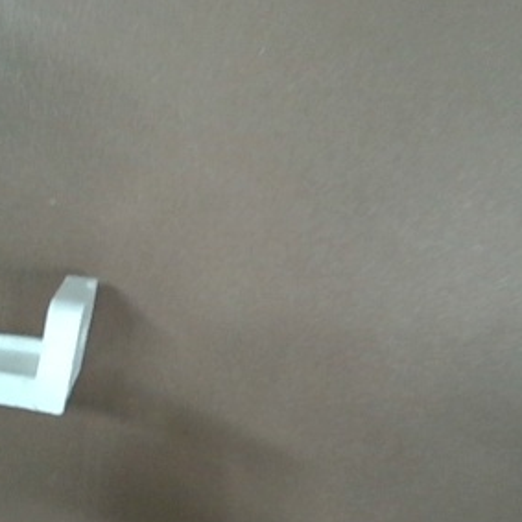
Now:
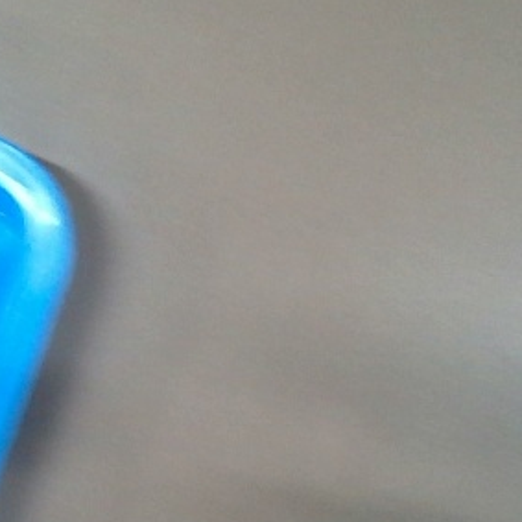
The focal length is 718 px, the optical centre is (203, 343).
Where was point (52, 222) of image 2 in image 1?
out of view
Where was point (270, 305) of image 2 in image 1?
out of view
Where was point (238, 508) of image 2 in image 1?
out of view
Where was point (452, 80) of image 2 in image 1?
out of view
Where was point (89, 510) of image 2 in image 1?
out of view
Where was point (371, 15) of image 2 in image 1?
out of view
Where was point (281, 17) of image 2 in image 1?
out of view
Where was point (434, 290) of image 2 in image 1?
out of view
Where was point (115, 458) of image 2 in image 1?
out of view
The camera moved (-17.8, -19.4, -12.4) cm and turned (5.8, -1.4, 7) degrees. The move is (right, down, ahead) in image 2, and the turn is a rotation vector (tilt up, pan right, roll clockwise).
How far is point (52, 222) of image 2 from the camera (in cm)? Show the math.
In image 1: out of view, so can't triangulate
Estimated depth: about 24.3 cm
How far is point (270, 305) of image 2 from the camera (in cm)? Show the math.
In image 1: out of view, so can't triangulate
Estimated depth: about 27.2 cm
